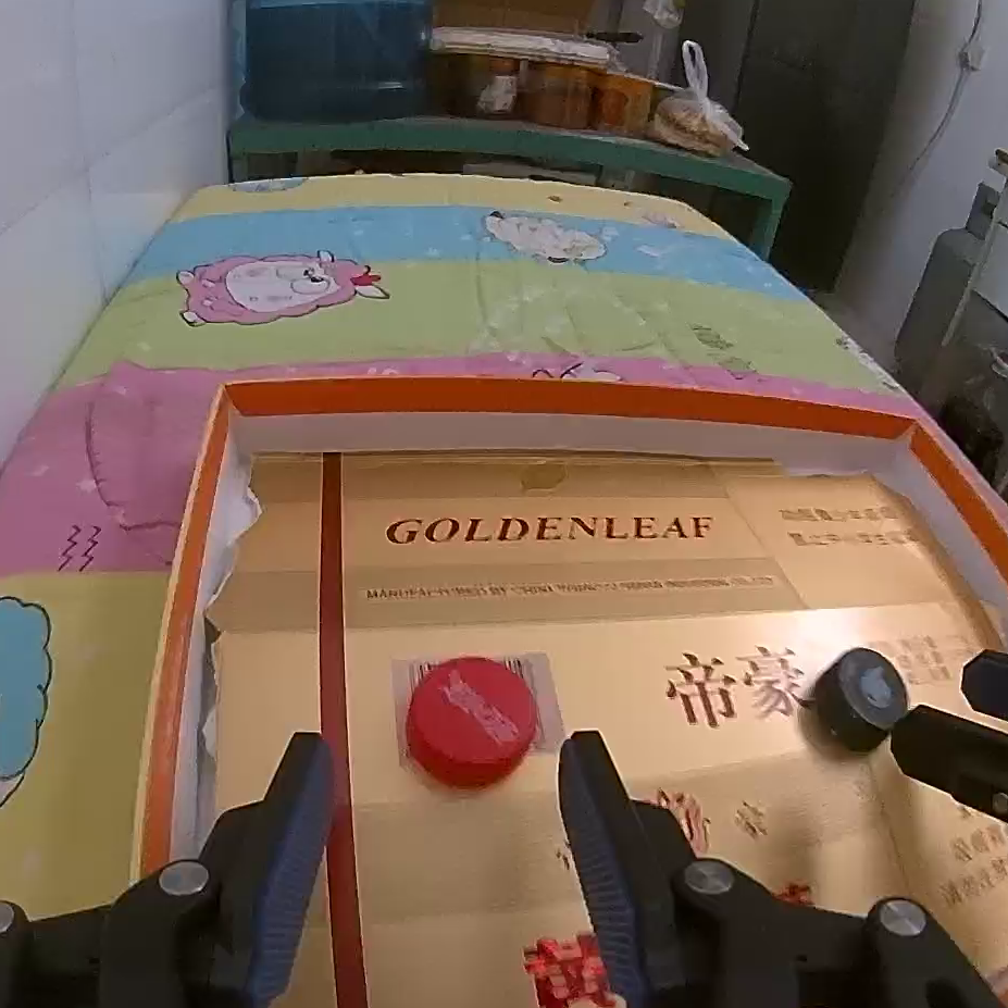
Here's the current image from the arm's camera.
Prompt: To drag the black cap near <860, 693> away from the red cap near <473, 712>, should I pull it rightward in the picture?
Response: Yes.

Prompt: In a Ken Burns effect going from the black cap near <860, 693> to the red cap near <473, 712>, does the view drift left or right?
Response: Left.

